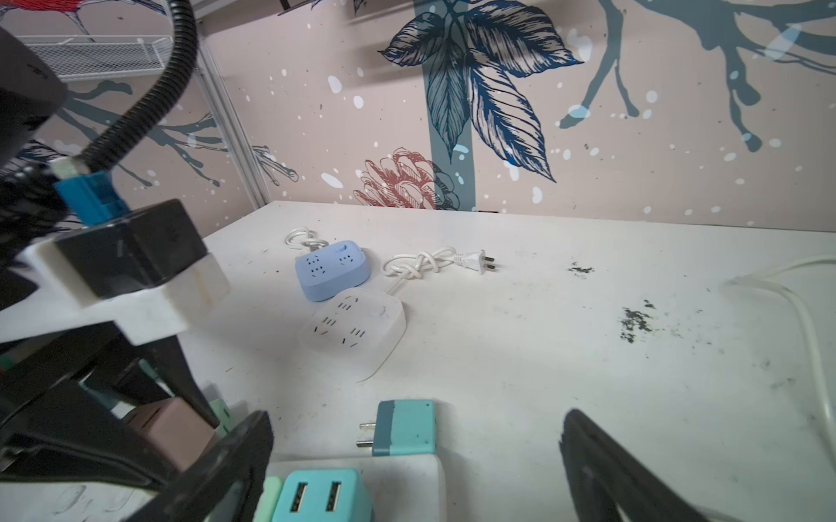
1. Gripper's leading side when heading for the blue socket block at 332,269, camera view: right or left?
Left.
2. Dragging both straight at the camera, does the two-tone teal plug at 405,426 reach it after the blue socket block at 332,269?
No.
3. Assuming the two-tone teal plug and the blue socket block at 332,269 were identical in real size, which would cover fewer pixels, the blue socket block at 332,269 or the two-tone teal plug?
The blue socket block.
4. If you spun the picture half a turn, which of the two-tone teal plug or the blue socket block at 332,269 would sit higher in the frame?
The two-tone teal plug.
